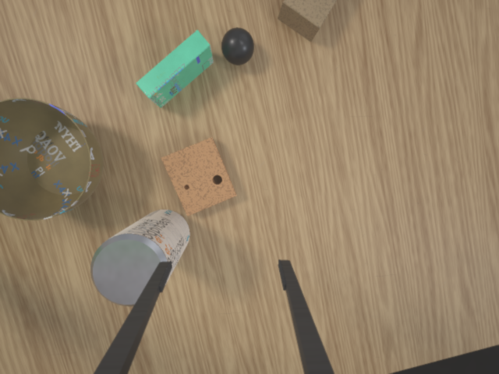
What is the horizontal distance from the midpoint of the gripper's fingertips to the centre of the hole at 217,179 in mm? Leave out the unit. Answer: 43
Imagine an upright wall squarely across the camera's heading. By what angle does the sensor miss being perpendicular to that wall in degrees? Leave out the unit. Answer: 7
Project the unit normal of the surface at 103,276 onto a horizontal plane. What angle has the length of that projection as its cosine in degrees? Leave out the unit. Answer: 90
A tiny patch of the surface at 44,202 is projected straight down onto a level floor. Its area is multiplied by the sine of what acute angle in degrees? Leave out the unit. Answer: 29
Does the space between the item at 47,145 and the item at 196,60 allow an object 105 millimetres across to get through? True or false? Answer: False
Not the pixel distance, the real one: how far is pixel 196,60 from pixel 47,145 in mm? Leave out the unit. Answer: 211
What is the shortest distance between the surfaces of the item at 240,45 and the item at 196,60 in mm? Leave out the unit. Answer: 13
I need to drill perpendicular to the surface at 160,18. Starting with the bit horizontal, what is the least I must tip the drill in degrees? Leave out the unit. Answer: 90
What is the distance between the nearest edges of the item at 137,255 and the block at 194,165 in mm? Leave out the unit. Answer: 9
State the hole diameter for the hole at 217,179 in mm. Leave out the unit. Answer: 12
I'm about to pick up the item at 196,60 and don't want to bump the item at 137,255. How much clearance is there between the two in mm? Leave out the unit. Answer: 131
